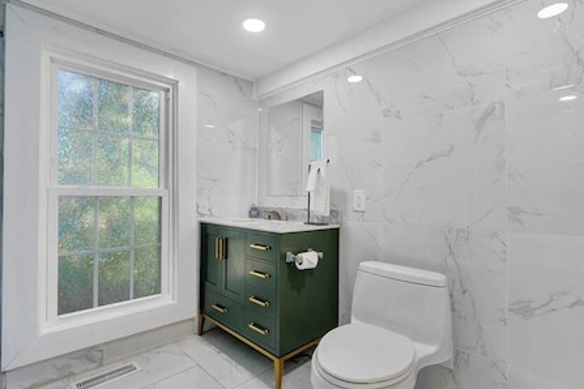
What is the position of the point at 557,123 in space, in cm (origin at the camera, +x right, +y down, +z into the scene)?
(112, -30, 137)

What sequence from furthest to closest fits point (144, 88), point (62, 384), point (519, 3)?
point (144, 88) → point (62, 384) → point (519, 3)

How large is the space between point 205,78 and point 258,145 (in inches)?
28.0

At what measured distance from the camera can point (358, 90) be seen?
2.08 m

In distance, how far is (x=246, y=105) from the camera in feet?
9.18

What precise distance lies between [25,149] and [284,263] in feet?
5.09

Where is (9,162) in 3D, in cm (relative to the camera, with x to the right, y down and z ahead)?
(-150, -17, 163)

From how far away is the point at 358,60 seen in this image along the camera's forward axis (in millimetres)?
2083

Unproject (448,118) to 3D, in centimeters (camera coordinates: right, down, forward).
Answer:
(82, -40, 168)

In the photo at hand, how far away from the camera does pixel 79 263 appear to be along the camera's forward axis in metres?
1.98

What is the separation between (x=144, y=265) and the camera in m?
2.27

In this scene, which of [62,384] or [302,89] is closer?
[62,384]

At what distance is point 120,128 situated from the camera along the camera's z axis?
2.16m

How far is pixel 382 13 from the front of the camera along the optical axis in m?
1.85

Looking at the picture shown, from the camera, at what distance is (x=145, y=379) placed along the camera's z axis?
184 cm

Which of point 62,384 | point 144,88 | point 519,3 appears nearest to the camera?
point 519,3

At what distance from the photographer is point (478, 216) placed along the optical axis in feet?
5.14

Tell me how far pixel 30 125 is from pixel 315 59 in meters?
1.83

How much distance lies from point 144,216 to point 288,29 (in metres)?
1.62

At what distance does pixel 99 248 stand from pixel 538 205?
2.46m

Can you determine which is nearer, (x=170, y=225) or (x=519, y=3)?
(x=519, y=3)

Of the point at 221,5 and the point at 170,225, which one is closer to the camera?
the point at 221,5

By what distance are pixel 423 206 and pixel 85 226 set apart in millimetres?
2088
